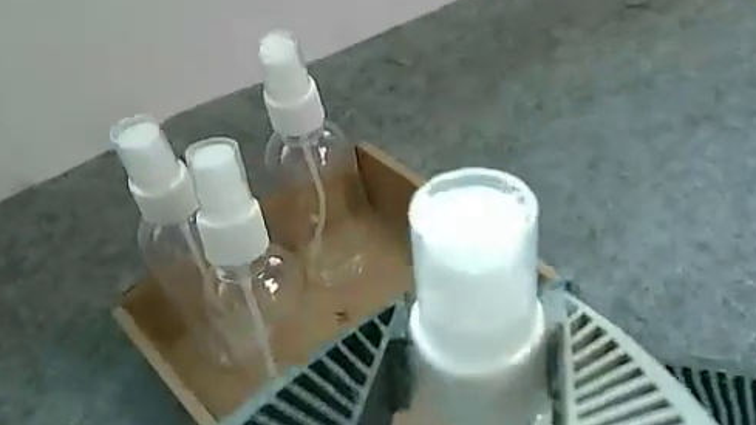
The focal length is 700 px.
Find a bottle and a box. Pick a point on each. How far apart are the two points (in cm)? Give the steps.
Bottle: pixel (313, 170), depth ≈ 31.5 cm
Box: pixel (357, 300), depth ≈ 36.0 cm
Difference across the image ≈ 6.6 cm
Depth difference = 36.0 − 31.5 = 4.5 cm
Distance = √(difference across the image² + depth difference²) = √(6.6² + 4.5²) = 8.0 cm
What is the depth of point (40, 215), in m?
0.425
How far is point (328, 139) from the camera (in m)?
0.312
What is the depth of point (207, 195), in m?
0.234
